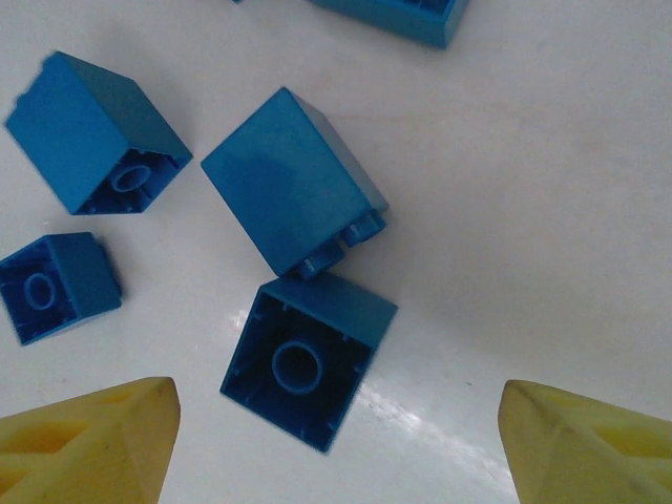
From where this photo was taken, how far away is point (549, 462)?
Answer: 7.4 cm
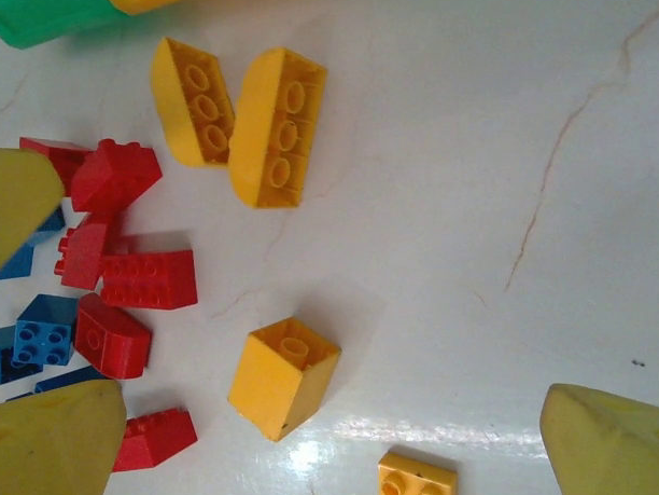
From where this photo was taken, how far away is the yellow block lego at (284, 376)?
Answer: 17.4 cm
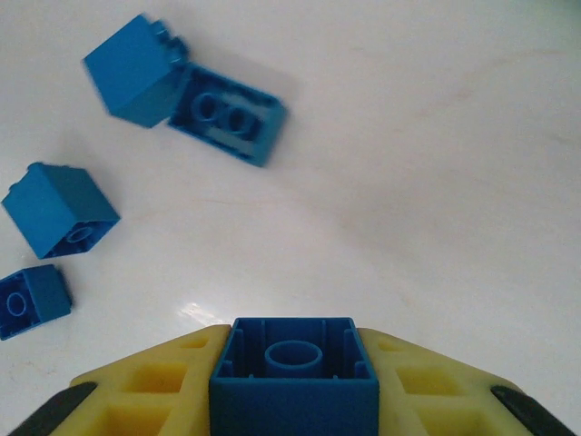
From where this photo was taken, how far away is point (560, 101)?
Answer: 15.0 cm
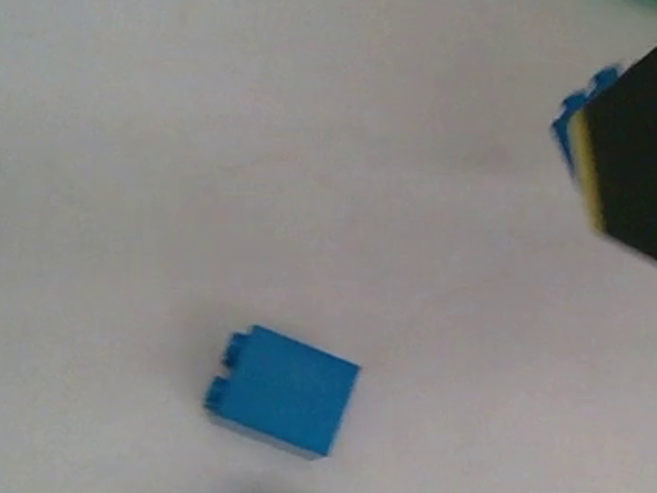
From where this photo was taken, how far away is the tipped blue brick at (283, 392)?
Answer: 23.6 cm
